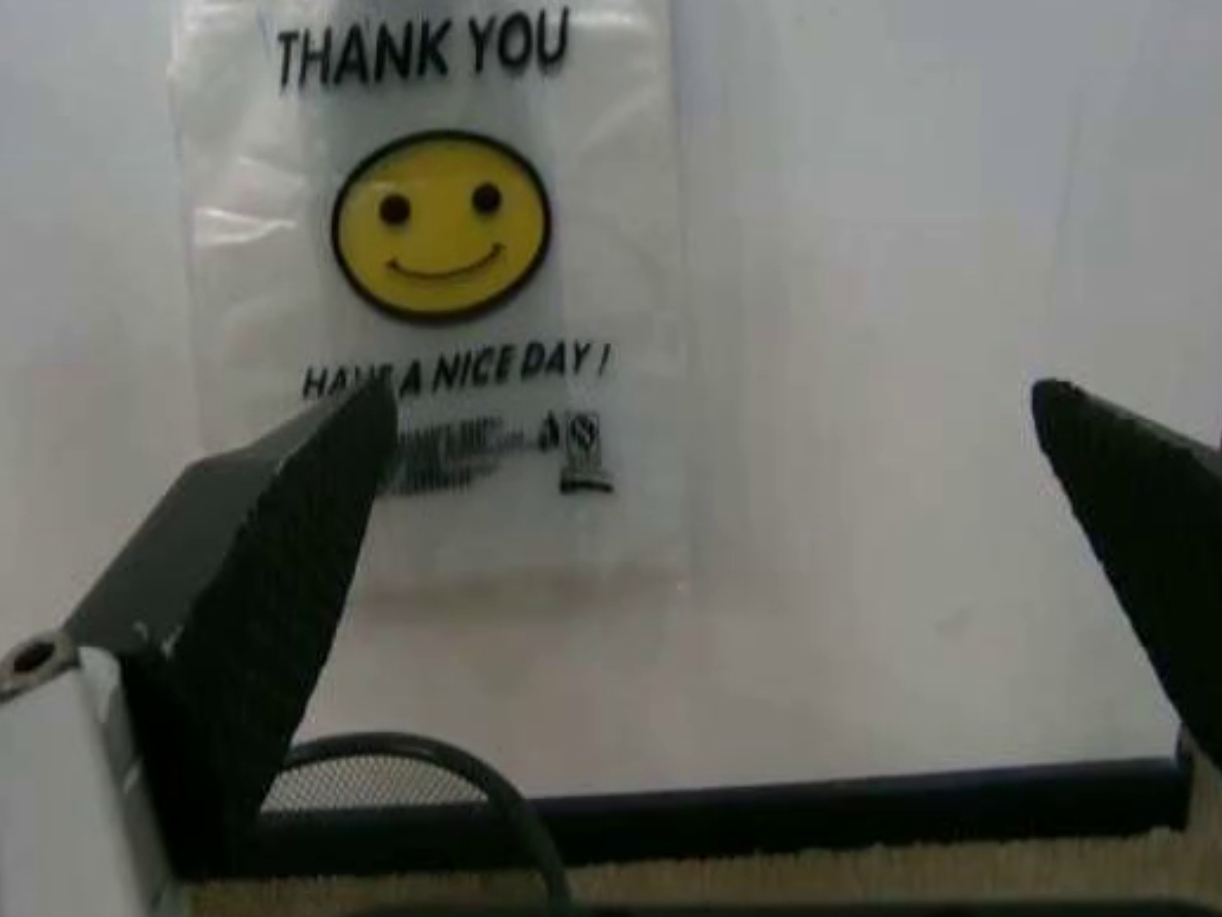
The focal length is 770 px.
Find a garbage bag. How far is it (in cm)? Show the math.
Pixel: (439, 240)
Opposite edges: (184, 218), (681, 192)
Apparent span = sqrt((681 - 184)^2 + (218 - 192)^2) = 498 px
Real span ≈ 31.6 cm
Distance from the camera = focal length * real span / apparent span = 770 * 31.6 / 498 = 48.9 cm
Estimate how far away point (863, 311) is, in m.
0.51
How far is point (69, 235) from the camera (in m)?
0.52
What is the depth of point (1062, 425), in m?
0.11
